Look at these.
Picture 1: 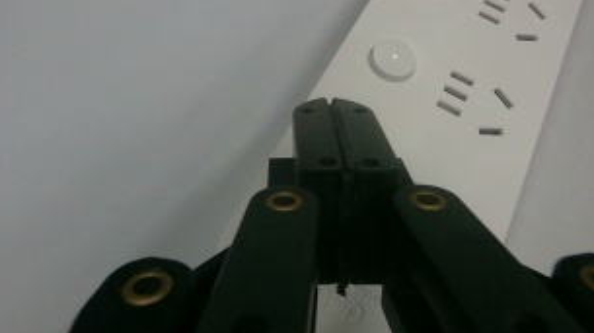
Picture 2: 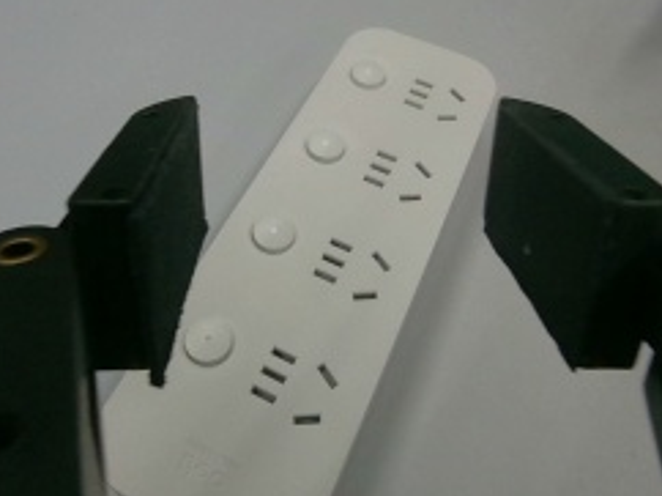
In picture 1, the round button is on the right.
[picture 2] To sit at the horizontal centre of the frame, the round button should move right.
